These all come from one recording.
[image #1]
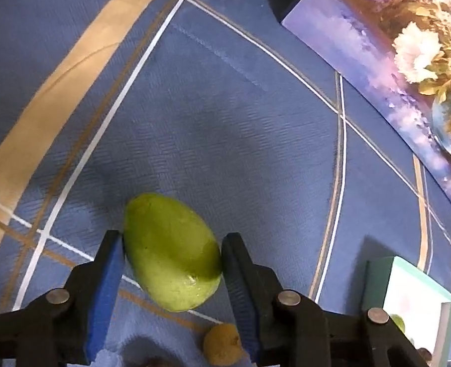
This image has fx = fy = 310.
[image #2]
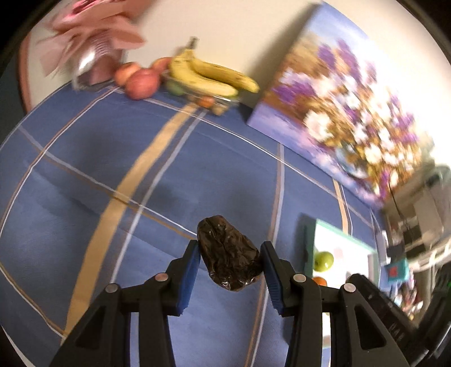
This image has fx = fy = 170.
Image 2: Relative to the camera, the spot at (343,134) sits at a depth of 13.6 inches.
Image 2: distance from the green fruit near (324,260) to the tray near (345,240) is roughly 5.3 inches
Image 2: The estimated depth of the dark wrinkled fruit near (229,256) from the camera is 4.1 inches.
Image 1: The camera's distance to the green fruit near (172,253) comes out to 4.2 inches.
